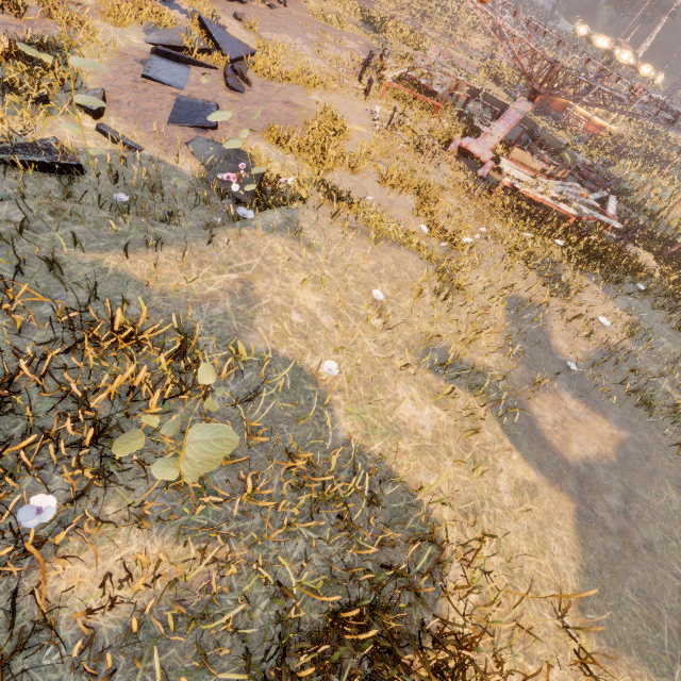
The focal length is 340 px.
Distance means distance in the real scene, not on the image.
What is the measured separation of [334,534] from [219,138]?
9.00 m

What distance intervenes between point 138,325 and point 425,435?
3.60 meters

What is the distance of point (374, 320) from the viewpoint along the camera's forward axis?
5379 mm

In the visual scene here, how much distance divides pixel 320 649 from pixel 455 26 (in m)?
54.6

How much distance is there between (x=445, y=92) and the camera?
14.4 meters

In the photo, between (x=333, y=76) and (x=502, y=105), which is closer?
(x=333, y=76)

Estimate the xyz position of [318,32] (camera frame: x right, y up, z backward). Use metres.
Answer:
(-1.03, 14.52, -16.05)

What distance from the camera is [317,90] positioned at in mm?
11695

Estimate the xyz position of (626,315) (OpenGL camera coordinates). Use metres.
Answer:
(7.87, 0.69, -9.38)

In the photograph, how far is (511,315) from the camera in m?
7.68

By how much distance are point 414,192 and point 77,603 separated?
10538 mm

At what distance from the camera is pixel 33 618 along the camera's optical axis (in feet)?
7.22

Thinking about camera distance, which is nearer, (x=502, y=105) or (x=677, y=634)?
(x=677, y=634)

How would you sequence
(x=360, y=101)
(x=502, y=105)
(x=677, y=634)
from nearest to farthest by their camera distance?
1. (x=677, y=634)
2. (x=360, y=101)
3. (x=502, y=105)

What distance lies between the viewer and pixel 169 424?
2.23 m

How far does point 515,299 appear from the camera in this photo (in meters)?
8.15

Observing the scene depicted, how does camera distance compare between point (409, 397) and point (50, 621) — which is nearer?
point (50, 621)

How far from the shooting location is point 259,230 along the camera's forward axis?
17.8 feet

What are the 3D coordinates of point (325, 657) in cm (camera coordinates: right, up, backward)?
(-13, -257, -276)

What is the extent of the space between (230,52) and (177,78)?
9.89ft

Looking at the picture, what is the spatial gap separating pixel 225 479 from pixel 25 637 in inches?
60.1

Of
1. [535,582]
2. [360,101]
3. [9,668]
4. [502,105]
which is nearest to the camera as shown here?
[9,668]

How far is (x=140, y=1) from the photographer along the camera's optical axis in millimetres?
10844
